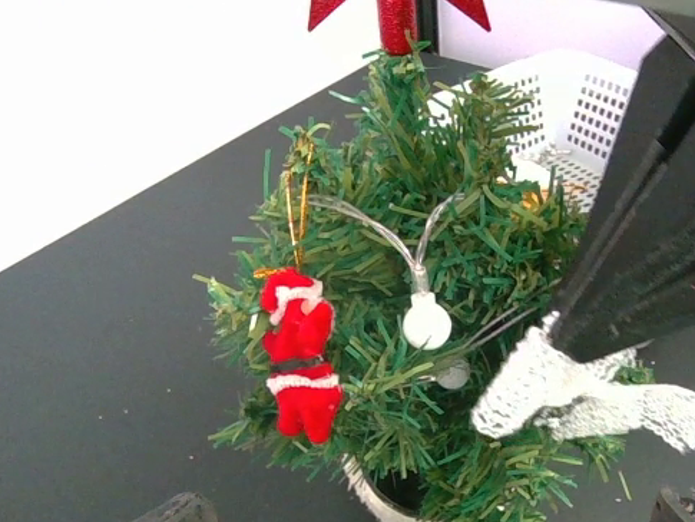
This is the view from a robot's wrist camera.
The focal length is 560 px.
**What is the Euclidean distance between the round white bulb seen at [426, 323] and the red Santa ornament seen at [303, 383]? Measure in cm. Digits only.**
4.3

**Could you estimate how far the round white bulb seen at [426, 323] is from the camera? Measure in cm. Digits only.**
17.4

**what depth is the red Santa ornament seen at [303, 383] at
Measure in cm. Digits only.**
17.7

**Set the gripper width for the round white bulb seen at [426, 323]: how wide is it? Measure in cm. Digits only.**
1.5

